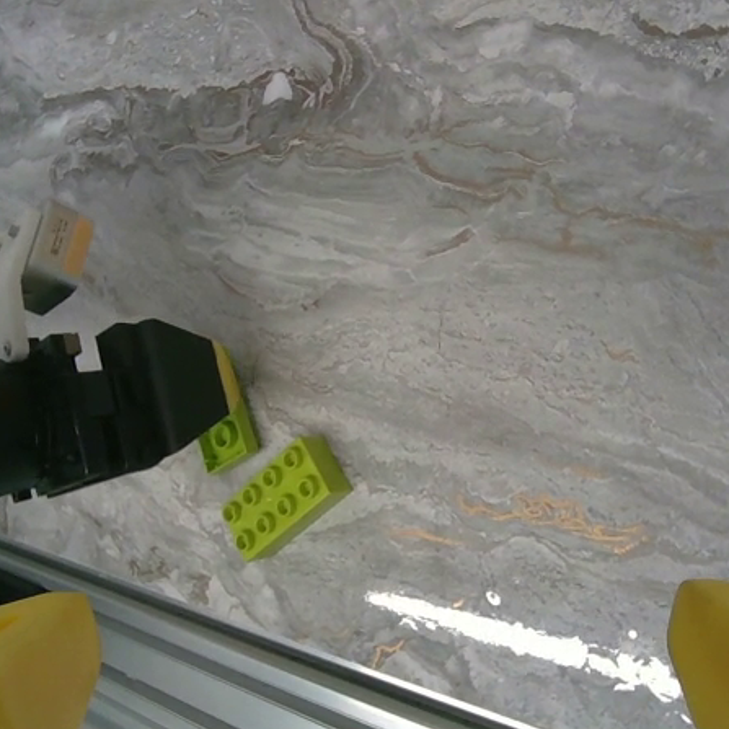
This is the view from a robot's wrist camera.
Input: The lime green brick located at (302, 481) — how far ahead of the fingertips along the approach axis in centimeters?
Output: Approx. 17.6 cm
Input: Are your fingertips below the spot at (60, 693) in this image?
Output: No
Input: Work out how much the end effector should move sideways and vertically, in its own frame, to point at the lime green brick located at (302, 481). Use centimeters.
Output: 3.4 cm left, 9.8 cm down
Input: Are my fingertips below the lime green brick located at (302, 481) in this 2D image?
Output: Yes
